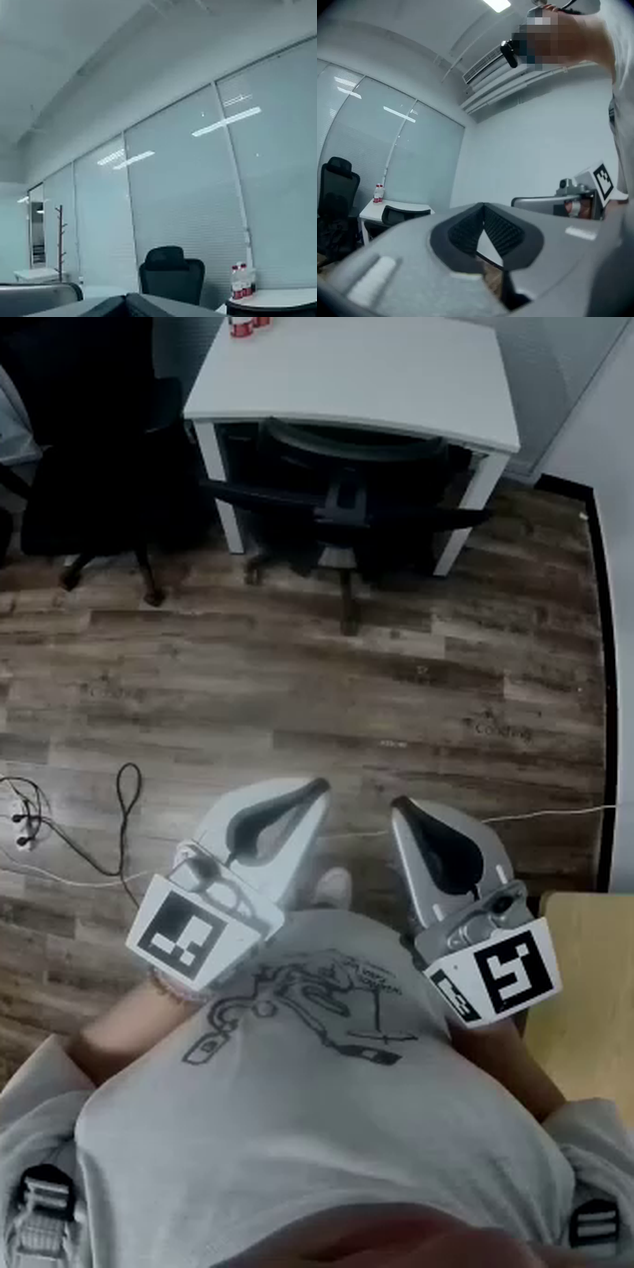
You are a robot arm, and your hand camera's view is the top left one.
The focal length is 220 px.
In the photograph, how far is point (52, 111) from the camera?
3514 mm

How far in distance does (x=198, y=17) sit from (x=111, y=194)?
82.09 inches

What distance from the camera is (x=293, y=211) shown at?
1.31 metres

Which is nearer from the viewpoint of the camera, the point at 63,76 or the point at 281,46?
the point at 281,46

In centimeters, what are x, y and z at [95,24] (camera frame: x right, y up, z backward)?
(-65.2, 149.2, -219.7)

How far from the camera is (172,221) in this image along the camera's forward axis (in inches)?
73.09

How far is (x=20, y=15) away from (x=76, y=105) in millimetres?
1494

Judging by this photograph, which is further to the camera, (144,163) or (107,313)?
(144,163)

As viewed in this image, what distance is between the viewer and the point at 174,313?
0.08 metres

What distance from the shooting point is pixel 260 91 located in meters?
1.59

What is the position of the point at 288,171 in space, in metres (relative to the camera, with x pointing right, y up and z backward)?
(0.881, -0.065, -1.376)

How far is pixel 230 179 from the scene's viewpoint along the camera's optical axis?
162.1 cm

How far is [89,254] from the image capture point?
2495 millimetres

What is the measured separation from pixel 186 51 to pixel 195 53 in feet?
0.35

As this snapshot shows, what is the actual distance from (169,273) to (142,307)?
1.57 m

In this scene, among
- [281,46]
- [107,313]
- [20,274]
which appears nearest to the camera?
[107,313]

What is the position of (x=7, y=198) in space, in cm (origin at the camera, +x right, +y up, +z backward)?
(-300.9, -72.9, -367.5)

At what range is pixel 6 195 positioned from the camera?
3.67m

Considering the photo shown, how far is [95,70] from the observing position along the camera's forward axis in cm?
293.3

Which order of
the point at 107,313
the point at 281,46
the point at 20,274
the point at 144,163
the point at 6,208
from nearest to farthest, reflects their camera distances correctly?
the point at 107,313 < the point at 281,46 < the point at 144,163 < the point at 20,274 < the point at 6,208

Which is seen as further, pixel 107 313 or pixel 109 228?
pixel 109 228

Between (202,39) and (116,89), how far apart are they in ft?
3.75

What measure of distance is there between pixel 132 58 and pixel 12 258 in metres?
4.13
